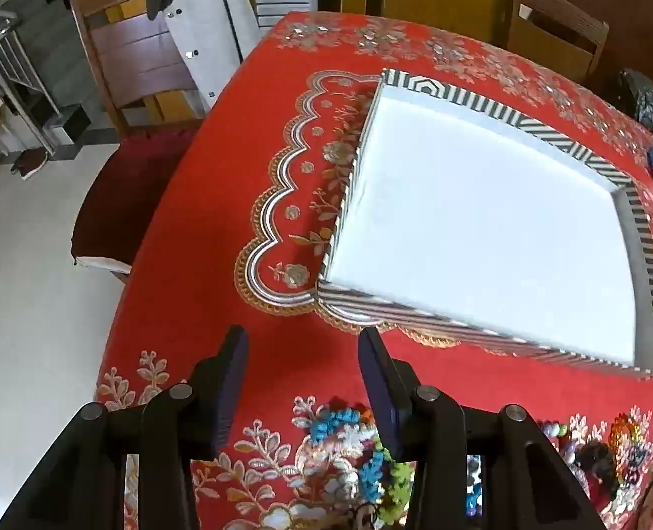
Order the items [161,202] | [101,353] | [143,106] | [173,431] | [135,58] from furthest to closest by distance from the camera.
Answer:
[143,106] > [101,353] > [135,58] > [161,202] > [173,431]

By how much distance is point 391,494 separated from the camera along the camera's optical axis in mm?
129

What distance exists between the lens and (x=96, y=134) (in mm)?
1332

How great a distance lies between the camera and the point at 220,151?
0.240m

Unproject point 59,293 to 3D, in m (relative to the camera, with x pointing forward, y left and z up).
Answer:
(0.920, 1.105, -0.126)

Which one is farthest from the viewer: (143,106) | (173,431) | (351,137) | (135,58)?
(143,106)

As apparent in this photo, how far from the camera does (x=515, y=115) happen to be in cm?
23.7

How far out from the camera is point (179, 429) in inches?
2.48

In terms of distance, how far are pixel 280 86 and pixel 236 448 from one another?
0.325 meters

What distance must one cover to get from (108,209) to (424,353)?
2.385ft

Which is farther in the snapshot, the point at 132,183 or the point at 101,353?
the point at 101,353

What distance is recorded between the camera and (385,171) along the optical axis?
0.756ft

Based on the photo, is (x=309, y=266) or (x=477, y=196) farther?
(x=477, y=196)

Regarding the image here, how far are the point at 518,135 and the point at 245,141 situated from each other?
271 millimetres

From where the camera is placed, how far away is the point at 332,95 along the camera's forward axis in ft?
0.909

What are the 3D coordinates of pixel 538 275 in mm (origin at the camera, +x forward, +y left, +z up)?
(198, -165, -9)

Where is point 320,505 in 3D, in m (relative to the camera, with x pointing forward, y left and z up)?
(0.135, 0.000, -0.136)

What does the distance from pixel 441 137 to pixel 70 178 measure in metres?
1.796

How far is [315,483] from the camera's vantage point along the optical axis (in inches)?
5.58

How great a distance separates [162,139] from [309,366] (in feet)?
2.533

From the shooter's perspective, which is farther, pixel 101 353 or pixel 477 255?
pixel 101 353

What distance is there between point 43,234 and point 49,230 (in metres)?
0.051

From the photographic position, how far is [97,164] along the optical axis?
1228mm
